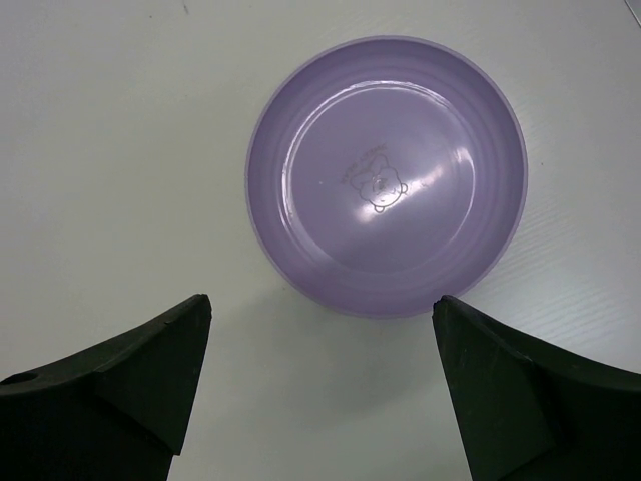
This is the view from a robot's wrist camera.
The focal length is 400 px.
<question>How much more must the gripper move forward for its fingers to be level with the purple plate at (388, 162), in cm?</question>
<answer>16.1 cm</answer>
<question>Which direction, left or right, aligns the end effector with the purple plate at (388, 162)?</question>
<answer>right</answer>
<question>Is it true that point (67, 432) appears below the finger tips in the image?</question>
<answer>yes</answer>
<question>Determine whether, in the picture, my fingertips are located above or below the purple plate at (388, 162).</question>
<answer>below</answer>
